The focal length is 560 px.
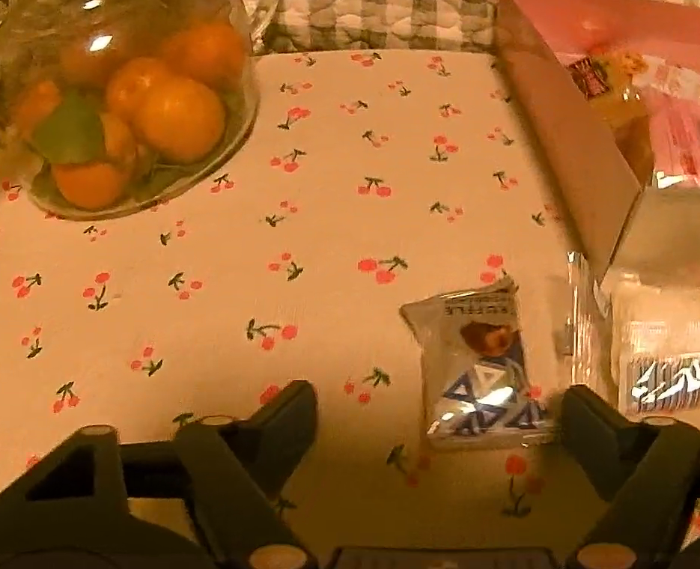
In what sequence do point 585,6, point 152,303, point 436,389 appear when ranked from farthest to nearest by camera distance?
point 585,6, point 152,303, point 436,389

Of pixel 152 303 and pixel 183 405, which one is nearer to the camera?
pixel 183 405

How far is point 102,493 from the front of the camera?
0.076 meters

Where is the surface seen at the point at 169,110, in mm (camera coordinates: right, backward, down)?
(-79, -222, -73)

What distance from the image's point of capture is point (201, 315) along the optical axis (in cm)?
19.1

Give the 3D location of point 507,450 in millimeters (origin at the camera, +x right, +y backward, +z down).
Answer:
(44, -149, 48)

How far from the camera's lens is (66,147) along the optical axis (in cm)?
20.4

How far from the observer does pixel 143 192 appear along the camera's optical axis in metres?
0.229

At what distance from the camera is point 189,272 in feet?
0.670

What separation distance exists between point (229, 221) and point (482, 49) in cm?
19.4

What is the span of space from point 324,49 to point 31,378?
0.796 feet

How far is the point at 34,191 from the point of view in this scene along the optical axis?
0.235m

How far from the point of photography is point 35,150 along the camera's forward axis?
205 mm

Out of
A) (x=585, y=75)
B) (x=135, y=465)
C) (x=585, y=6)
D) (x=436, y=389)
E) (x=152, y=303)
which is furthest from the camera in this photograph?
(x=585, y=6)

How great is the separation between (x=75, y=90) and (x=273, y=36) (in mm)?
144

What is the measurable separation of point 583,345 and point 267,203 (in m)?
0.136

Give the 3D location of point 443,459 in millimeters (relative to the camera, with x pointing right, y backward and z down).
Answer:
(25, -150, 49)

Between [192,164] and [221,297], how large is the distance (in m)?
0.074

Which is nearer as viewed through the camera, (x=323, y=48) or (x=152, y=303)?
(x=152, y=303)

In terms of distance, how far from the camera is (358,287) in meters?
0.194

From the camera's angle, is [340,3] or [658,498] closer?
[658,498]

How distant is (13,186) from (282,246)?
16.3 centimetres

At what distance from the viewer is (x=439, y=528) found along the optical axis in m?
0.136
